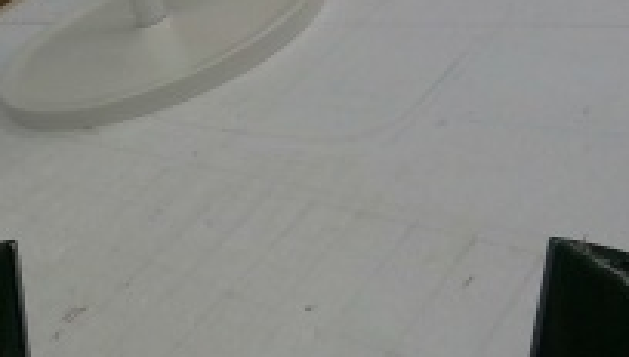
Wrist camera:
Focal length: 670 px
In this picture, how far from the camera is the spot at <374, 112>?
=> Roughly 11.0 inches
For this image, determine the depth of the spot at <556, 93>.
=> Roughly 10.1 inches
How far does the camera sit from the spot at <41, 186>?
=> Roughly 11.7 inches
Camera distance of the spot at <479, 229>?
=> Roughly 8.1 inches
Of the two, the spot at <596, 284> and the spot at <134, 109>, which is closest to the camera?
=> The spot at <596, 284>
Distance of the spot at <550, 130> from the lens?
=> Roughly 9.4 inches
